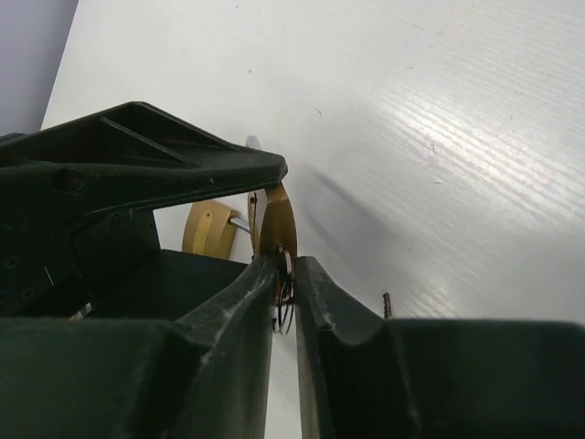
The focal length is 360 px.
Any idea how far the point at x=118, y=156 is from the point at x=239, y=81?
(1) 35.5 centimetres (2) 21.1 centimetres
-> (2) 21.1 centimetres
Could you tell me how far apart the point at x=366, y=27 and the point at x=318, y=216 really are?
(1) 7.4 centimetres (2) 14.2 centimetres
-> (2) 14.2 centimetres
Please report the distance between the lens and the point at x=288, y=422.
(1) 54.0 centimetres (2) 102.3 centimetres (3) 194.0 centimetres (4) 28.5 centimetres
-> (4) 28.5 centimetres
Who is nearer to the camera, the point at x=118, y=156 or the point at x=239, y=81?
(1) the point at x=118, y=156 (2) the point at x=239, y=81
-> (1) the point at x=118, y=156
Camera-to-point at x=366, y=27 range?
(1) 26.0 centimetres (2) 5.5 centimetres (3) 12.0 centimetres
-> (1) 26.0 centimetres
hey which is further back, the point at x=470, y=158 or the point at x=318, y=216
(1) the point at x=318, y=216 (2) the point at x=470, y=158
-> (1) the point at x=318, y=216
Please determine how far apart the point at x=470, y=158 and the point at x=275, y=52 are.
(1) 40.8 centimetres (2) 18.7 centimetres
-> (2) 18.7 centimetres
